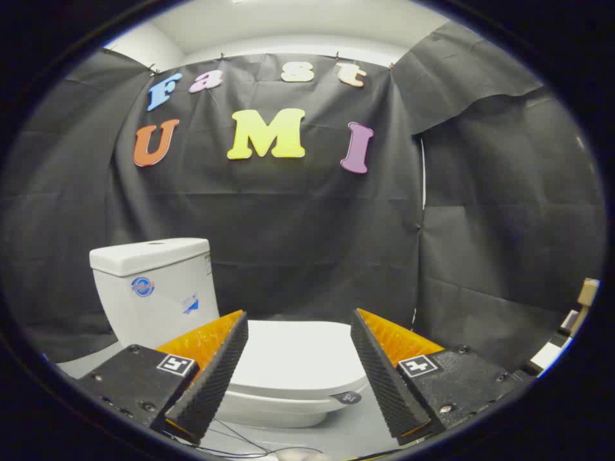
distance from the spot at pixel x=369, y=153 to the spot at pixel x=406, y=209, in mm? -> 387 millimetres
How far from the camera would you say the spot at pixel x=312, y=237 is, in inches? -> Roughly 42.1 inches from the viewpoint.
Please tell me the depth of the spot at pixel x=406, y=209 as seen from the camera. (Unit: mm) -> Around 953 millimetres.
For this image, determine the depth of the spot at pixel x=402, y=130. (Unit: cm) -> Approximately 89.3 centimetres.
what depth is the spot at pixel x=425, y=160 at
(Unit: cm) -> 86.2 centimetres or so.
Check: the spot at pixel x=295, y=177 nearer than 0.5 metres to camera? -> No.
